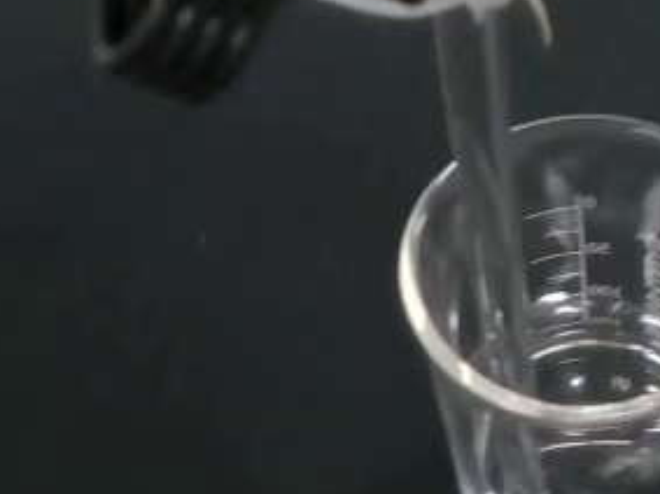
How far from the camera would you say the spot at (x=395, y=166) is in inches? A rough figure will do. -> 16 in
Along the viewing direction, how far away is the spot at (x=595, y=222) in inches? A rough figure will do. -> 12 in
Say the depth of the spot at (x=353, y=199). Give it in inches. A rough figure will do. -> 16 in
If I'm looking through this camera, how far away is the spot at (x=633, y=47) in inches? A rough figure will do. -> 16 in
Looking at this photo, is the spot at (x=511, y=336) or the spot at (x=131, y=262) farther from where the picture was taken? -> the spot at (x=131, y=262)
